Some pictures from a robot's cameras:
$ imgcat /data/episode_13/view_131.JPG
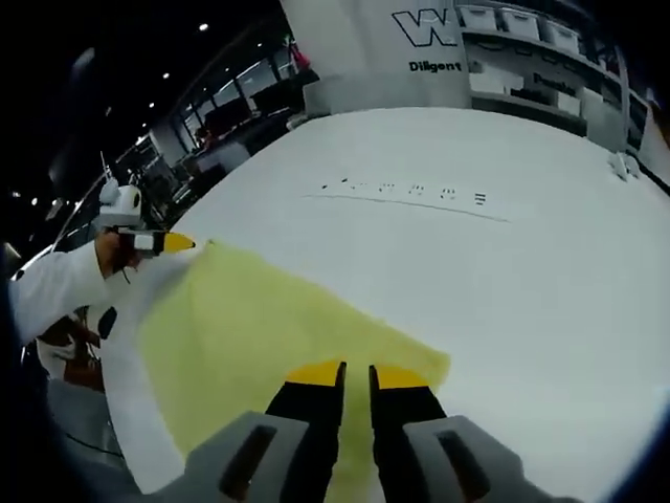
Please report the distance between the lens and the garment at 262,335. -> approx. 0.179 m
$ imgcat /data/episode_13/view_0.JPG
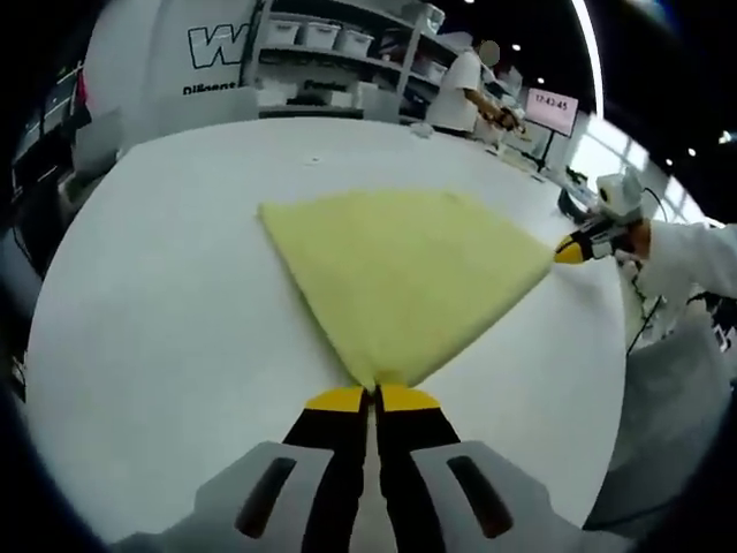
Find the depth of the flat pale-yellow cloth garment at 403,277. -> approx. 0.192 m
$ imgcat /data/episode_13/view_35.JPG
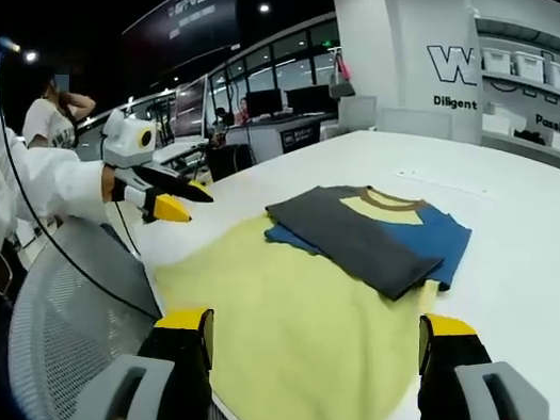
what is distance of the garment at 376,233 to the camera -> approx. 0.311 m
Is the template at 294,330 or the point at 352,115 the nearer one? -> the template at 294,330
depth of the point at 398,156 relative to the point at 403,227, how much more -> approx. 0.340 m
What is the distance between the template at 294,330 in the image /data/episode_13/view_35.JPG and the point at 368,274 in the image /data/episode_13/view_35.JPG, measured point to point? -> approx. 0.108 m
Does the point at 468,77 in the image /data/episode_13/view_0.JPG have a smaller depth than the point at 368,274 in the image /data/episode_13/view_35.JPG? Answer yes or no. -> no
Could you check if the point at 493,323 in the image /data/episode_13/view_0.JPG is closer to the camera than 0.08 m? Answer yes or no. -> no
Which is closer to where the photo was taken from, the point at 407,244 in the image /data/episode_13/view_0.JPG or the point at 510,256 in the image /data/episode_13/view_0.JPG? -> the point at 407,244 in the image /data/episode_13/view_0.JPG
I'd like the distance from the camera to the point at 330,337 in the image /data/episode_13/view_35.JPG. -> approx. 0.186 m
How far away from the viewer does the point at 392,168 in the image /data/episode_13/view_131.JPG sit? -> approx. 0.324 m
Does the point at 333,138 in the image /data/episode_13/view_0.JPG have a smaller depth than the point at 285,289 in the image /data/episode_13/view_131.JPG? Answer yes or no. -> no
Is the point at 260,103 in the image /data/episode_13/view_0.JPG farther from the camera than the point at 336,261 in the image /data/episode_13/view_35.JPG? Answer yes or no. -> yes
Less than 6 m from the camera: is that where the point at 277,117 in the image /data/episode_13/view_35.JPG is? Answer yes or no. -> yes
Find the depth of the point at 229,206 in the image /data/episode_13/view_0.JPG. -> approx. 0.242 m
